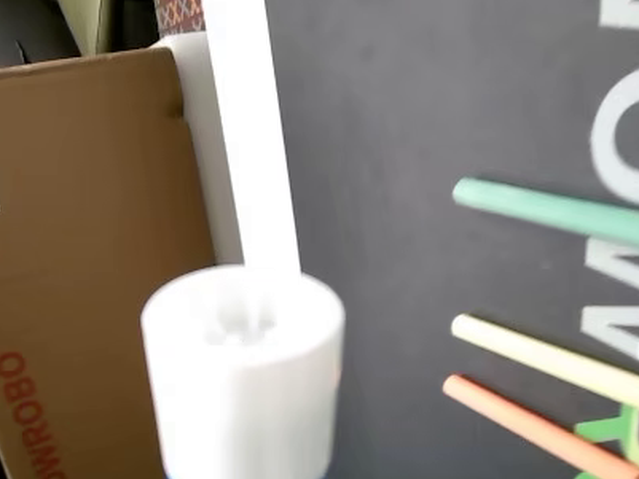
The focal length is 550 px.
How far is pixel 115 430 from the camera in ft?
1.532

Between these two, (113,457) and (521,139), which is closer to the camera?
(521,139)

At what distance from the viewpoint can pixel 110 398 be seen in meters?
0.459

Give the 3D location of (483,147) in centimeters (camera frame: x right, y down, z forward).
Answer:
(5.9, -3.3, 21.2)

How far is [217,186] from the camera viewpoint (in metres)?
0.466

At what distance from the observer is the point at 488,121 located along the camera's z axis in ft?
0.681

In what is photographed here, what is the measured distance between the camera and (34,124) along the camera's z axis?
398 mm

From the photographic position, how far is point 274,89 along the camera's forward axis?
31.6cm

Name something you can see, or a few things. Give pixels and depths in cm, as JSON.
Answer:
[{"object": "cardboard box", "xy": [31, 279], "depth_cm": 40.7}]

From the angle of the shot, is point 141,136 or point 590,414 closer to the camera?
point 590,414

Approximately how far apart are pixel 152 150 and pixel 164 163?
15mm

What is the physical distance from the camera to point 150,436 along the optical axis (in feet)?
1.605

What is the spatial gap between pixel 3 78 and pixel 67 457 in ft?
0.995

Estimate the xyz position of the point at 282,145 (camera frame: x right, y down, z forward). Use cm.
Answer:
(-2.1, -5.3, 32.4)

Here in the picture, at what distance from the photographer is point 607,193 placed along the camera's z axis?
17.9 cm

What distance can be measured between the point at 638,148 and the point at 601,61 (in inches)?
1.07

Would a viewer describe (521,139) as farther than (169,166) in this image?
No
